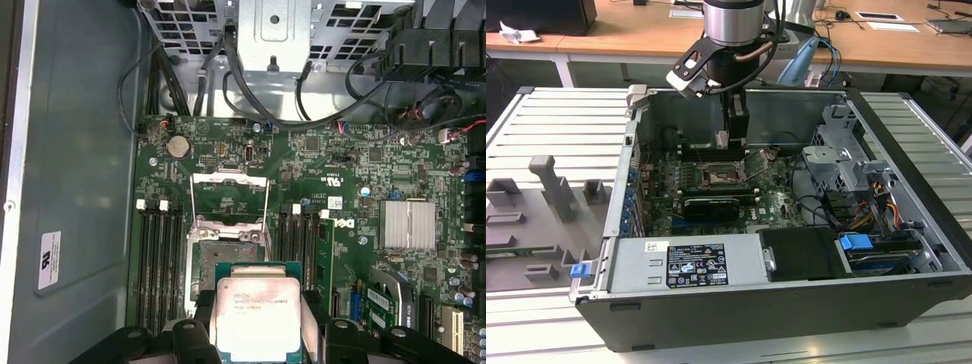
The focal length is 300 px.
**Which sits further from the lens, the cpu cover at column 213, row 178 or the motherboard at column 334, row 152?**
The motherboard.

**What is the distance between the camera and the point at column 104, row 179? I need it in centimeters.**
22.7 centimetres.

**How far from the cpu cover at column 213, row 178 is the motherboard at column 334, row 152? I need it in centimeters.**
11.8 centimetres.

